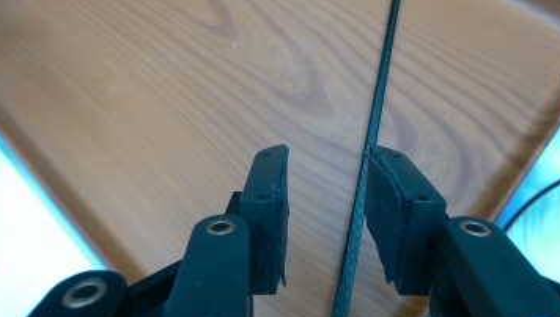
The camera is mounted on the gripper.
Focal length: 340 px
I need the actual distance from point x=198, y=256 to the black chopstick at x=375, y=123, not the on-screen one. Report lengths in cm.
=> Roughly 12.8 cm.
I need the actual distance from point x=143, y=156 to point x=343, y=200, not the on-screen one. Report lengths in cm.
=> Roughly 9.8 cm.
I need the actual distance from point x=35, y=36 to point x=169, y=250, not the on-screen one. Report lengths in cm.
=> Roughly 15.7 cm.
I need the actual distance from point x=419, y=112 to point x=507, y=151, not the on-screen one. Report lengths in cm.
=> Roughly 4.5 cm.
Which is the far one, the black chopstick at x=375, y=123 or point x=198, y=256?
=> My answer is the black chopstick at x=375, y=123.
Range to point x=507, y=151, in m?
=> It's 0.159 m away.
